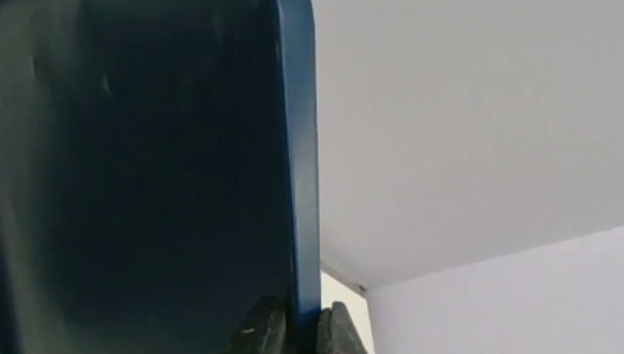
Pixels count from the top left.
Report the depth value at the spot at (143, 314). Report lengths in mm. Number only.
156
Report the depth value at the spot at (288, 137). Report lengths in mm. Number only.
123
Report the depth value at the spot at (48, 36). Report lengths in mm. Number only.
160
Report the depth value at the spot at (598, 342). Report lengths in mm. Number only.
975
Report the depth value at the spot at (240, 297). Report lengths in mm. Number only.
144
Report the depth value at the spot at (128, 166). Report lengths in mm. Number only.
154
